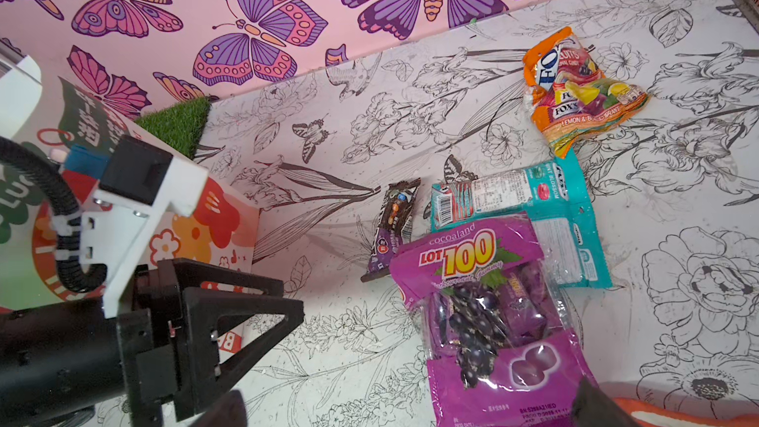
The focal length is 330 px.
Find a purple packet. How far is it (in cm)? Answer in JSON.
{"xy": [400, 196], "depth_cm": 38.4}
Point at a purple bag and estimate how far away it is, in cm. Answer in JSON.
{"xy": [508, 368], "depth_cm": 24.5}
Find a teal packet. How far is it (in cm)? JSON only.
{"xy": [544, 190], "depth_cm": 33.6}
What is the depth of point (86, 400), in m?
0.17
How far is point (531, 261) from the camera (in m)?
0.25
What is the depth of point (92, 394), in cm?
17.4
